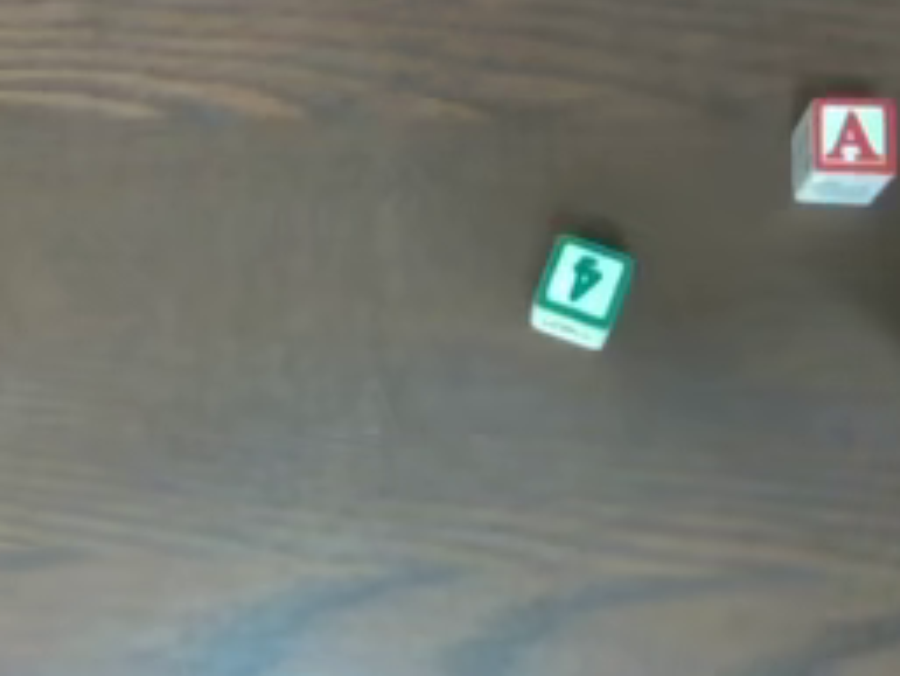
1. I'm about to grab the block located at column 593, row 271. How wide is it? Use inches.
Around 1.2 inches across.
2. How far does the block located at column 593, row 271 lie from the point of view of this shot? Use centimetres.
Depth: 41.3 centimetres.
